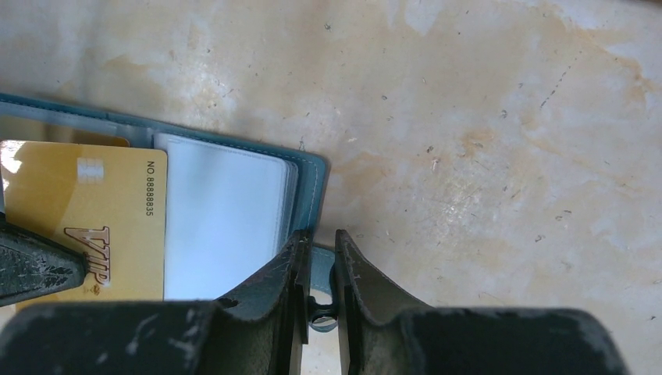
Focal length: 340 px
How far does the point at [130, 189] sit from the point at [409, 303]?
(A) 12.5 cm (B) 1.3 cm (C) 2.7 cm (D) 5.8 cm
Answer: (A) 12.5 cm
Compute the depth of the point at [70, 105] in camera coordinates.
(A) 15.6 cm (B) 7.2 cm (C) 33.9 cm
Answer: (A) 15.6 cm
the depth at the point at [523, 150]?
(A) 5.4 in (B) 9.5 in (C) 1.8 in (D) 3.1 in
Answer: (A) 5.4 in
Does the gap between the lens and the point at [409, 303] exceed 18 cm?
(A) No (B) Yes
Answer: (A) No
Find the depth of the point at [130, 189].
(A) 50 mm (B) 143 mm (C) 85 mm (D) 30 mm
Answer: (B) 143 mm
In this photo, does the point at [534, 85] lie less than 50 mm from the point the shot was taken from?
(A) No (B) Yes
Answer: (A) No
